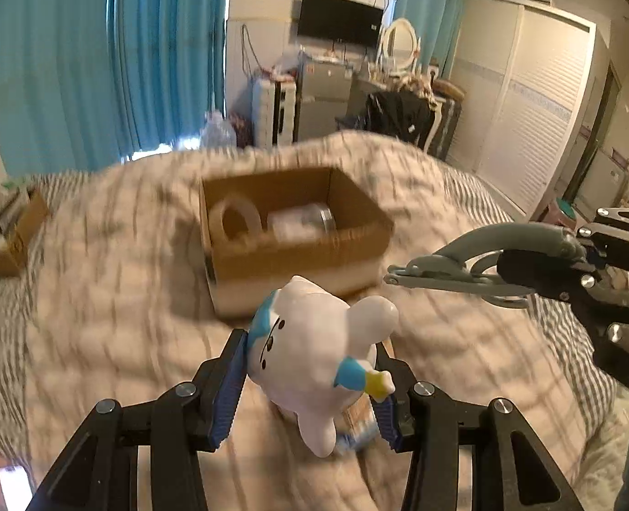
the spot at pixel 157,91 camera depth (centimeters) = 175.1
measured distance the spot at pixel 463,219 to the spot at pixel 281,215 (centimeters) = 33.0
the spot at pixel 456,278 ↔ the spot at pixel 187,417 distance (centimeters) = 14.1
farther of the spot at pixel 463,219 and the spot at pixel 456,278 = spot at pixel 463,219
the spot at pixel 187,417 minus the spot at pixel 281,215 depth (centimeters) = -34.5
